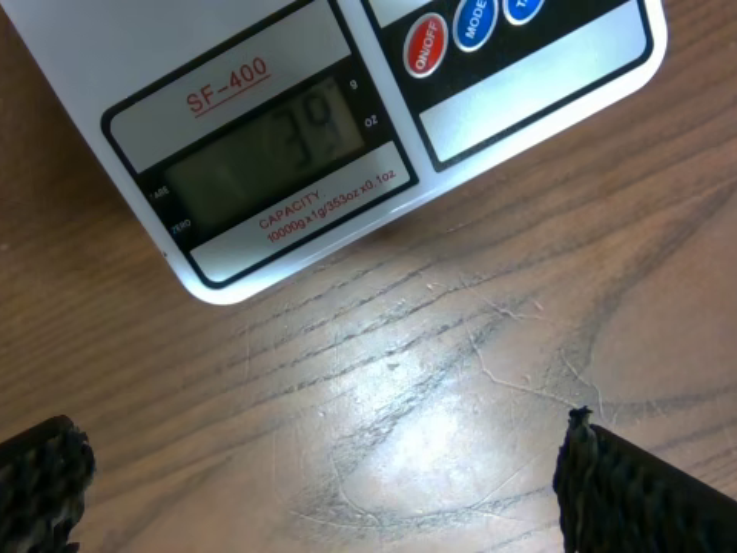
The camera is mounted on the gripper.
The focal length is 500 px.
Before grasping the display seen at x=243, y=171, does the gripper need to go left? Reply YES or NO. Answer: YES
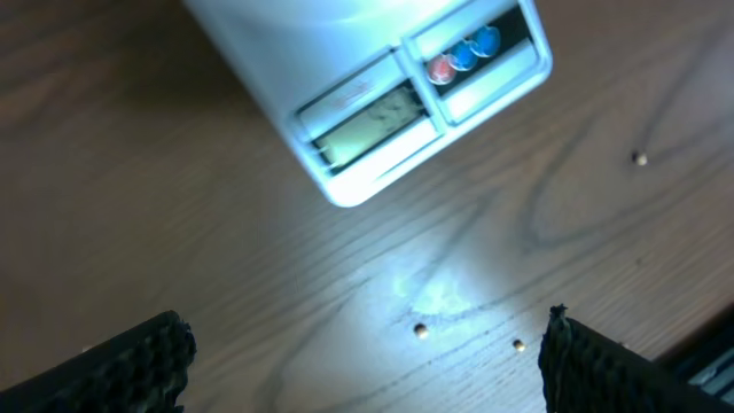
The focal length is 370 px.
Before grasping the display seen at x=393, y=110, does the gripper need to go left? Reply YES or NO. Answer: NO
